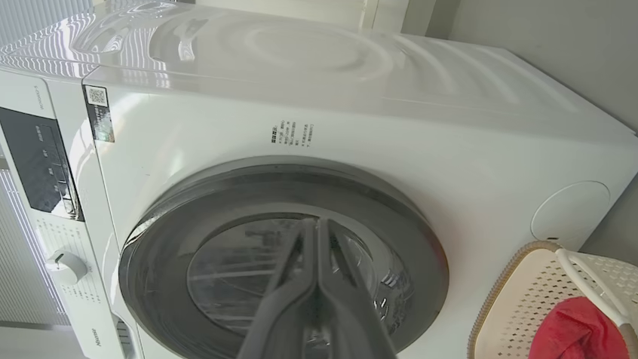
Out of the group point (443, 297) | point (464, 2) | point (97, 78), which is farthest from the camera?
point (464, 2)

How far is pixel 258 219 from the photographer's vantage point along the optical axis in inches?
17.64

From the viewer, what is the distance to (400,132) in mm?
434

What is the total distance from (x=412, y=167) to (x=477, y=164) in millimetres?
78

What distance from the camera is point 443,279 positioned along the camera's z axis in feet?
1.623

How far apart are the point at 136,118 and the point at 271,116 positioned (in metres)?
0.159

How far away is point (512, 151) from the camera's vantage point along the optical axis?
17.60 inches

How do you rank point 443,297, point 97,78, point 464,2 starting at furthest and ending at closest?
1. point 464,2
2. point 443,297
3. point 97,78

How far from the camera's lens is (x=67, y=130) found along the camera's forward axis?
0.435 metres

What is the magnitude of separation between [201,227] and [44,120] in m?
0.226

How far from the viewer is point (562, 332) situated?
1.530 feet

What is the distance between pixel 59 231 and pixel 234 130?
314 mm

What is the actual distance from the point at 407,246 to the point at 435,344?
0.256m

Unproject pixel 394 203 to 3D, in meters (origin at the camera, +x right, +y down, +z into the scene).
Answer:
(0.087, 0.028, 0.439)

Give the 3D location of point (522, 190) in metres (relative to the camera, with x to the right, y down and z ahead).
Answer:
(0.253, 0.014, 0.469)

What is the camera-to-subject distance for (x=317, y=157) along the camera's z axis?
44.6 cm

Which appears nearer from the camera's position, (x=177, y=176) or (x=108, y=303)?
(x=177, y=176)

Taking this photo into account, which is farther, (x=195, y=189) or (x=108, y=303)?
(x=108, y=303)

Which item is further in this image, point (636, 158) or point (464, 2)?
point (464, 2)

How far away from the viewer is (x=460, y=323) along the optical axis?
0.584 m

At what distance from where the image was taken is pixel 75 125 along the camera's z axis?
433 millimetres

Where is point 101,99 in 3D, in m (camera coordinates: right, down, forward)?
(-0.250, -0.092, 0.419)

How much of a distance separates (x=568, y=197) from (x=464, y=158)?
15.2 cm
